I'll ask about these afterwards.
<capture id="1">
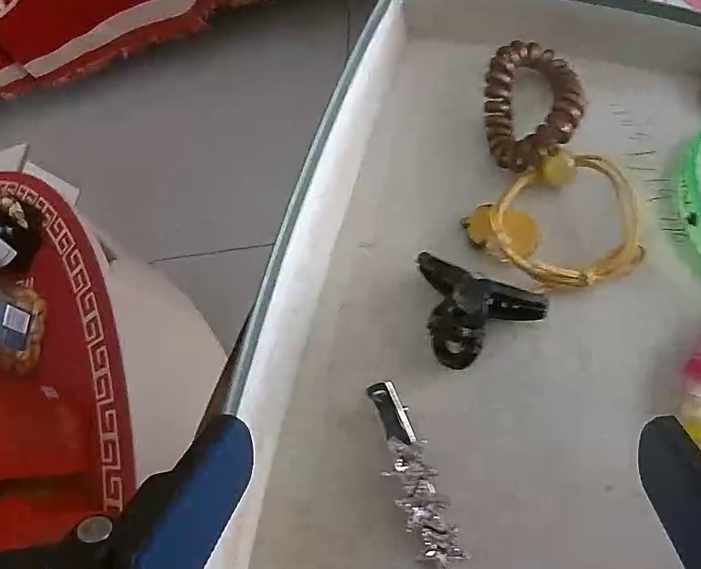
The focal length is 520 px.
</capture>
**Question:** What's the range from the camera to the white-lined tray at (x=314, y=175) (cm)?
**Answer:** Roughly 17 cm from the viewpoint.

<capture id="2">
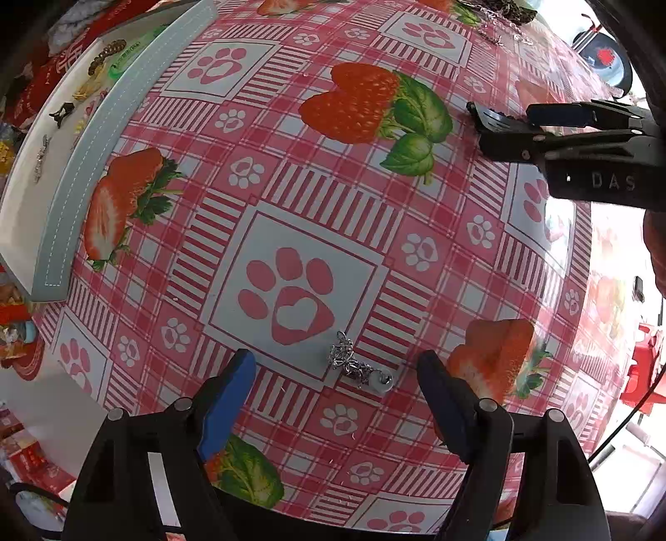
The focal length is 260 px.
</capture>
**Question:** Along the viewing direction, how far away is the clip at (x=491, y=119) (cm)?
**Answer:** About 11 cm.

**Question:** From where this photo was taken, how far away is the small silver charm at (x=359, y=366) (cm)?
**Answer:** 10 cm from the camera.

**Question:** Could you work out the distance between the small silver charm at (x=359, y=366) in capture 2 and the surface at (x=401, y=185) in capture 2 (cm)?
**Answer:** The distance is about 8 cm.

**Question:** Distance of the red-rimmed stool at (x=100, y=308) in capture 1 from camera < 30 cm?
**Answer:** No.

